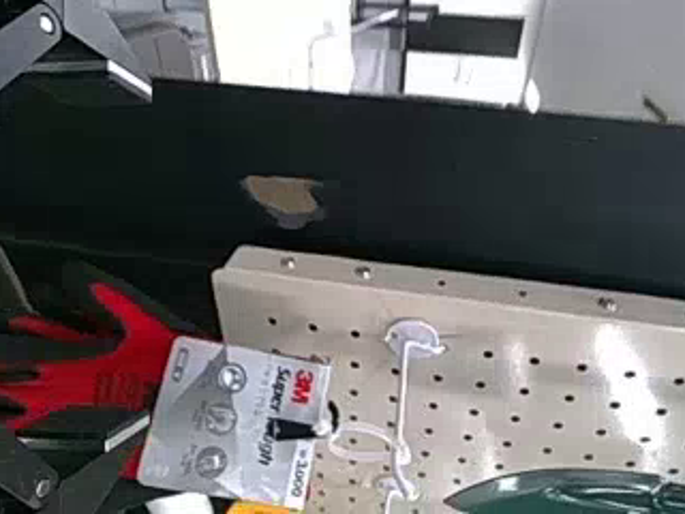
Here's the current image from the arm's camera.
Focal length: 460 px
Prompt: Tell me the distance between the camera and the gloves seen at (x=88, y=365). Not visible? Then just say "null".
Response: Roughly 25.5 centimetres.

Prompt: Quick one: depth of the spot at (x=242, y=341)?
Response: Roughly 33.3 centimetres.

